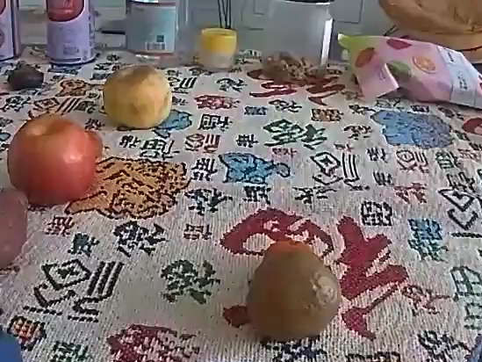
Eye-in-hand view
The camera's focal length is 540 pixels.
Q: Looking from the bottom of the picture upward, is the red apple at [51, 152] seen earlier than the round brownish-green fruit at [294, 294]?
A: No
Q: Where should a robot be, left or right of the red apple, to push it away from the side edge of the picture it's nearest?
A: Left
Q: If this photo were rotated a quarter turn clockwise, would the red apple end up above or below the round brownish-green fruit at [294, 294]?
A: Above
